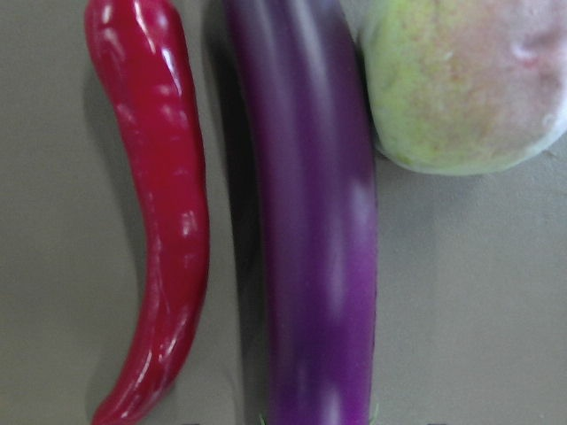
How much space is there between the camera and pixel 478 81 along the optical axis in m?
0.112

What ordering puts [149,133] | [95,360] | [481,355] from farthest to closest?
[481,355], [95,360], [149,133]

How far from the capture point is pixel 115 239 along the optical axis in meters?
0.161

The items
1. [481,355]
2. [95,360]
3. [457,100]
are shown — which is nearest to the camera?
[457,100]

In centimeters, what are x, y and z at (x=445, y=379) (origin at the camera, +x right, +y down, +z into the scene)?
(7.1, 7.2, 18.1)

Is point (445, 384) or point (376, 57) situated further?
point (445, 384)

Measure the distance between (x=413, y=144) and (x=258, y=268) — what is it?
0.257 ft

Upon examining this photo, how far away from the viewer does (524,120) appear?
0.379ft

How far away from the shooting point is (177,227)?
0.139 m

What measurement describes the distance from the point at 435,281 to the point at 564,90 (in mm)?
92

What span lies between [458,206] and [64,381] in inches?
6.97

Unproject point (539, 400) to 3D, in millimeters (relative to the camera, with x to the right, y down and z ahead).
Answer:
(117, 85, 187)

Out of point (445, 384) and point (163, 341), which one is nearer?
point (163, 341)

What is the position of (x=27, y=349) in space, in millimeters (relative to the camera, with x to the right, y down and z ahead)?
(-100, 52, 159)

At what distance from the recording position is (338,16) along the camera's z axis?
137 millimetres

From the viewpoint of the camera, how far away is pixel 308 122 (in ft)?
0.431

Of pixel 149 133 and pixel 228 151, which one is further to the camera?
pixel 228 151

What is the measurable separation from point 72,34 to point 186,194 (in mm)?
81

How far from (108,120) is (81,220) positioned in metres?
0.040

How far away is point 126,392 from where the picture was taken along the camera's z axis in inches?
5.89

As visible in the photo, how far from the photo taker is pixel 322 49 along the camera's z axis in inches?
5.19

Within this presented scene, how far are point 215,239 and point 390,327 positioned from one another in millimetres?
83

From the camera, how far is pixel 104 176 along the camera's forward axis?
0.160 meters
